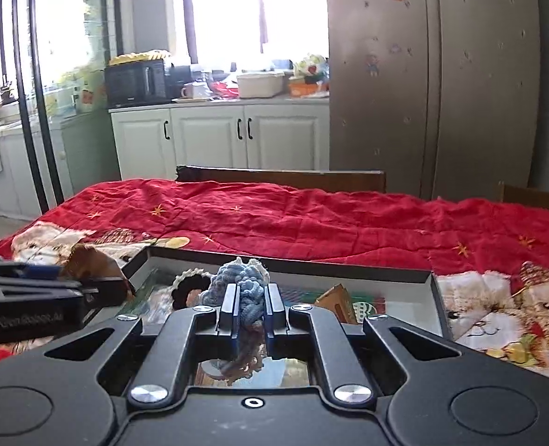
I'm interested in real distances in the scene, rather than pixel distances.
### Please estimate how far the spot at column 305, row 174 lies from the spot at column 148, row 96.
155.1 centimetres

### Are the camera and the spot at column 305, row 174 more than 140 centimetres apart? Yes or no?
no

### Tell me the distance from the viewpoint to the spot at column 347, row 348.
7.4 centimetres

### Can you tell how much farther the camera is from the spot at column 233, row 70 than from the spot at column 444, row 1?
102.7 centimetres

